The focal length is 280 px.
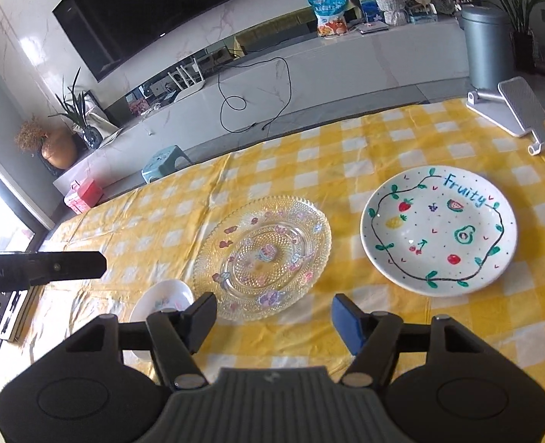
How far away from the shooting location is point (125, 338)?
7.9cm

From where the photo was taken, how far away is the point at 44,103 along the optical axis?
5.194 feet

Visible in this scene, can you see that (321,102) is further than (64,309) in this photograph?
Yes

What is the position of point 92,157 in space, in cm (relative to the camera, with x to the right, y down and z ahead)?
(-127.2, -46.5, 170.7)

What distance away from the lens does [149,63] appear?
143.6cm

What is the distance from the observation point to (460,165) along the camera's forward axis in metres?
0.25

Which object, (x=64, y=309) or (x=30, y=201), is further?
(x=30, y=201)

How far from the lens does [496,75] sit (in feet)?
2.70

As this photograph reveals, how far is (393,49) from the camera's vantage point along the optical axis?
1.05 metres

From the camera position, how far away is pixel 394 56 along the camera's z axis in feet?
3.53

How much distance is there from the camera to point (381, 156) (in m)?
0.31

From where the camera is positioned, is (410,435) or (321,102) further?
(321,102)

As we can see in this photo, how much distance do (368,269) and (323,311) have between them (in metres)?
0.05

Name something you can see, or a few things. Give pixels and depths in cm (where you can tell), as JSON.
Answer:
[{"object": "small white bowl", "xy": [161, 301], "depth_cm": 28.9}, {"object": "white folding stand", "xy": [515, 111]}, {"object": "glass plate", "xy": [262, 258]}, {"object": "smooth white fruit-painted plate", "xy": [437, 231], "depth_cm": 21.1}, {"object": "yellow checked tablecloth", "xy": [279, 156], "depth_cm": 39.1}]

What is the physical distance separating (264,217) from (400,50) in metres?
1.23

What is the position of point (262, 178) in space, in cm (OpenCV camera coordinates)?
(-1.4, -5.7, 37.2)

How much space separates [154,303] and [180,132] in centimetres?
140.4

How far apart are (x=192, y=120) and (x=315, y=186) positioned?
52.15 inches
